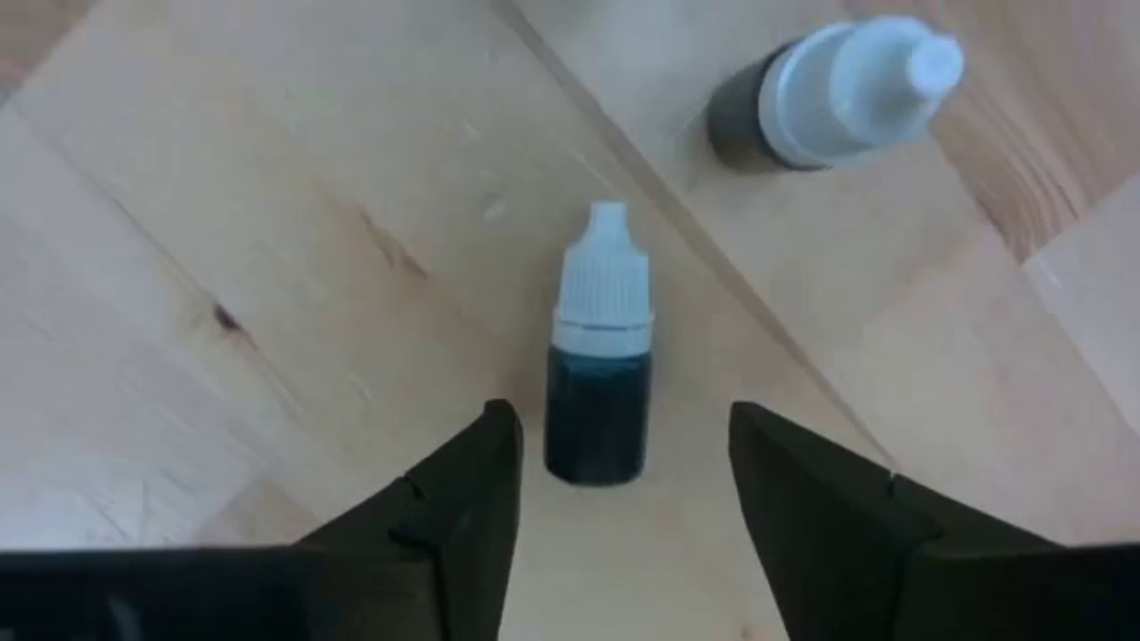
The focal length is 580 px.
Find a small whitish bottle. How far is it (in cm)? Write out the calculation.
Location: (599, 365)
Edge pixels: (593, 485), (608, 202)
Apparent size = sqrt((608 - 593)**2 + (485 - 202)**2) = 283 px
True size ~ 5.0 cm
Depth = focal length * true size / apparent size = 580 * 5.0 / 283 = 10.2 cm
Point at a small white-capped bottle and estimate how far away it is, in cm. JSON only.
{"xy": [841, 97], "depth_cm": 6.6}
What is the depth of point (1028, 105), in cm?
10.7
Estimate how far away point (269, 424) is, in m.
0.113
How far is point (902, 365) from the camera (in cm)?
11.8
